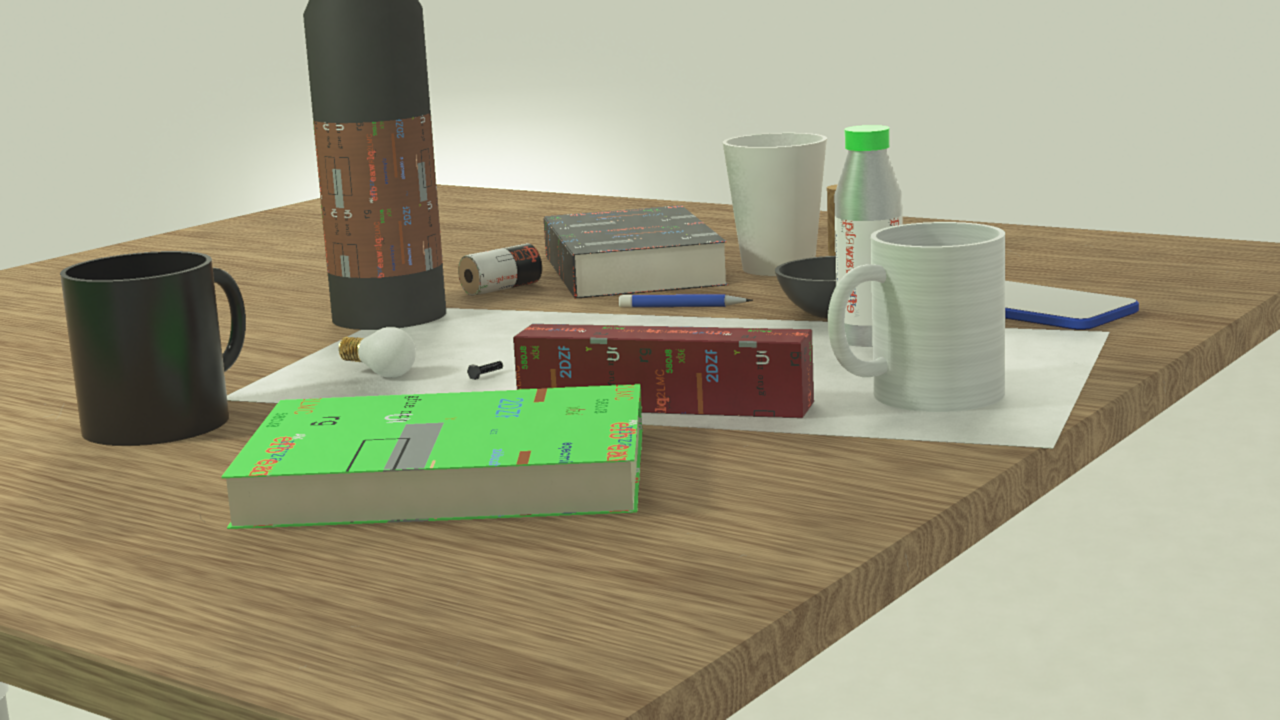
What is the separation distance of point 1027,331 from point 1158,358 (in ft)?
0.358

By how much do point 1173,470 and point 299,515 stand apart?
315.3 centimetres

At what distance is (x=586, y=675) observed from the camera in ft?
2.467

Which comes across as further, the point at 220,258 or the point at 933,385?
the point at 220,258

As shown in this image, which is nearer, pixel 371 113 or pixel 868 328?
pixel 868 328

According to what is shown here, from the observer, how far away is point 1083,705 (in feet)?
9.117

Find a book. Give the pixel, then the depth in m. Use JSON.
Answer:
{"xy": [634, 251], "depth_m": 1.444}

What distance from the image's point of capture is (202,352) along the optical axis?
1.117 meters

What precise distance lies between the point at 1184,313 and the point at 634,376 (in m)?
0.432

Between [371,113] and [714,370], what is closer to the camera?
[714,370]

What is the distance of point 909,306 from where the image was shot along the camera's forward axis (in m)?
1.081

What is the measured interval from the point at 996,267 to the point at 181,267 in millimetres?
509

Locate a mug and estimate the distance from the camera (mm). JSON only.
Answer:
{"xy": [150, 346], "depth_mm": 1094}

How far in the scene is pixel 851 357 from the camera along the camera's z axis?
3.578 ft

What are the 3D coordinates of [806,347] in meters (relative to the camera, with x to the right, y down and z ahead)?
(0.099, -0.007, 1.095)

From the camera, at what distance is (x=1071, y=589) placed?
3.225m

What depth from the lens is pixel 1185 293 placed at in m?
1.356

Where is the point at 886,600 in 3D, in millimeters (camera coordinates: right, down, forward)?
(118, 115, 878)

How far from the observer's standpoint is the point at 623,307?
1.402 m
